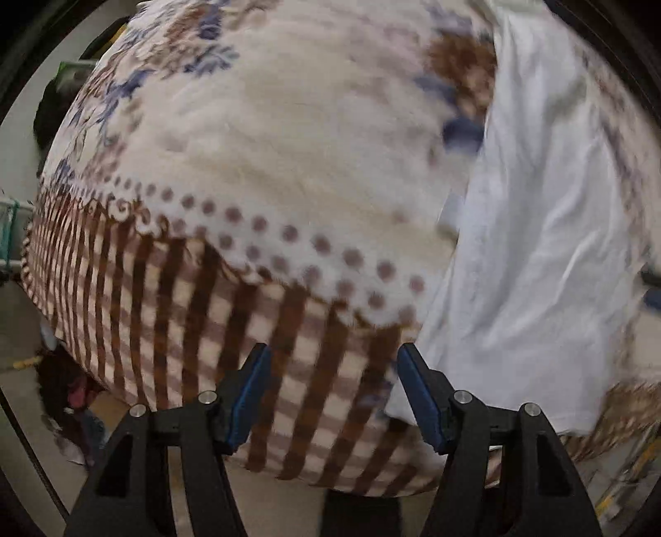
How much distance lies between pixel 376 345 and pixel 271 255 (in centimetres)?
8.6

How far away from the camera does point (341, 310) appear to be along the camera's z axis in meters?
0.147

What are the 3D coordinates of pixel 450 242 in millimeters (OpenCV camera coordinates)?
(74, -24, 143)

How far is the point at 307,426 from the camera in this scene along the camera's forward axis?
0.481 ft

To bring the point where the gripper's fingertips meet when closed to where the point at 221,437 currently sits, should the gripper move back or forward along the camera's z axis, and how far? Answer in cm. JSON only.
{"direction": "back", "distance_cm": 7.5}

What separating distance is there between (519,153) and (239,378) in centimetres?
23.3

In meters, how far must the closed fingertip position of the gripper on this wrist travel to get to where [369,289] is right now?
0.040

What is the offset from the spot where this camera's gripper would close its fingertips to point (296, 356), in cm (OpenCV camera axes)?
(-2.3, 1.3, 1.7)

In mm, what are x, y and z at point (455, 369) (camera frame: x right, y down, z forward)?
(78, 58, 137)

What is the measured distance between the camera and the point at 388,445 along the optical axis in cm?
14.4

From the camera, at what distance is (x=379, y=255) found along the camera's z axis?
0.146 m

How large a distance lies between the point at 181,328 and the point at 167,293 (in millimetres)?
28

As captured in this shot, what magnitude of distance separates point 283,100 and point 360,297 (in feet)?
0.515

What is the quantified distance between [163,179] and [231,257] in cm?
10.0

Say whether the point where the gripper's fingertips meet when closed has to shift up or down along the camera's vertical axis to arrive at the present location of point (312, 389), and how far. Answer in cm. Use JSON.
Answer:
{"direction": "down", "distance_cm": 3.6}

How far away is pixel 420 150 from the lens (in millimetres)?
145

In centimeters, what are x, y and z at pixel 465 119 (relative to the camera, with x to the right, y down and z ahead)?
(10.3, -12.5, 14.2)

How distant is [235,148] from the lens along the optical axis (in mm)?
151

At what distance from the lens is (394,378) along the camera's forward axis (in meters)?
0.145

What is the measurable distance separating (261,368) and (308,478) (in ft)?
0.431

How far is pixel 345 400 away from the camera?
146 millimetres

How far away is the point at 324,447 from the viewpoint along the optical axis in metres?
0.146
